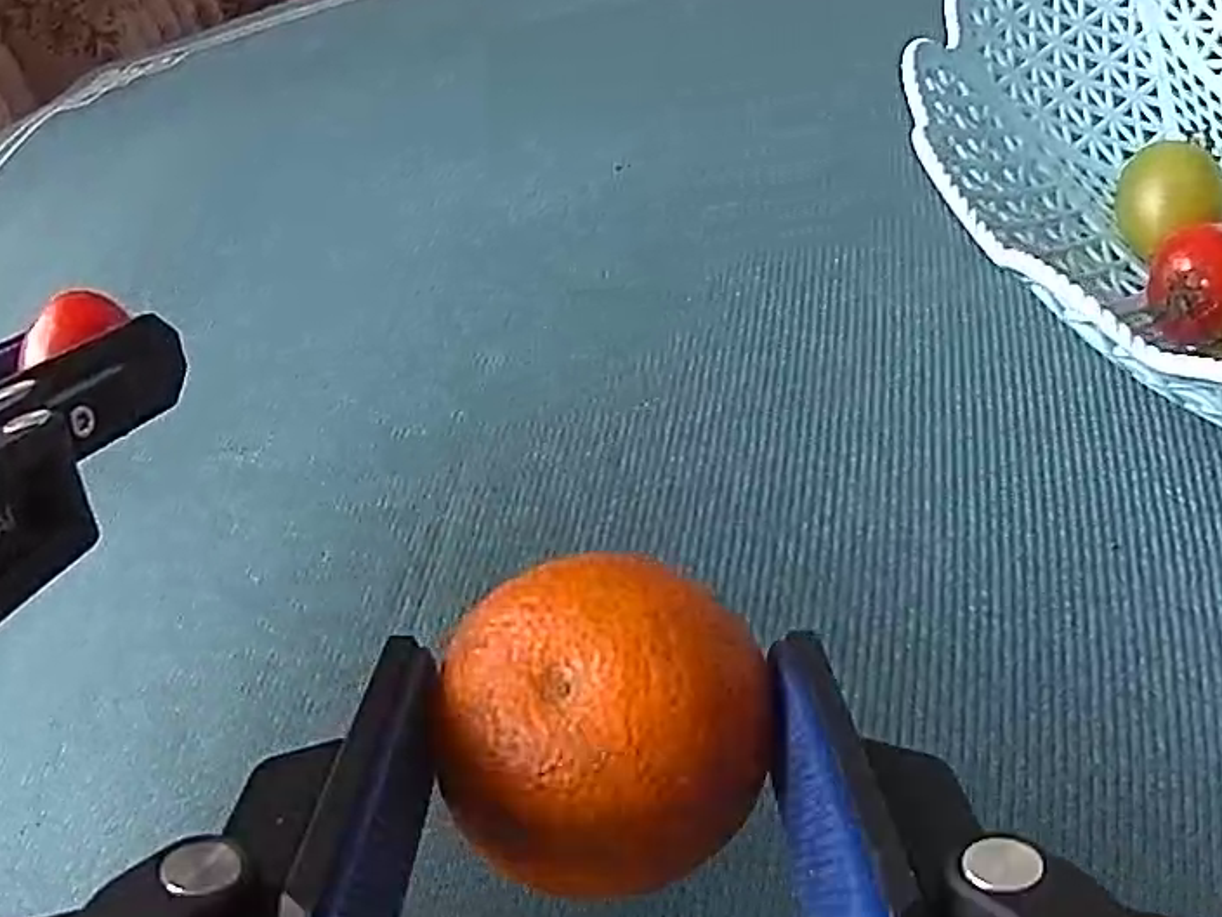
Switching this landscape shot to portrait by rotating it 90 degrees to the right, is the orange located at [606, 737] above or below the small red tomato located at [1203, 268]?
above

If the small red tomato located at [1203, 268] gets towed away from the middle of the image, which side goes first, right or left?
right

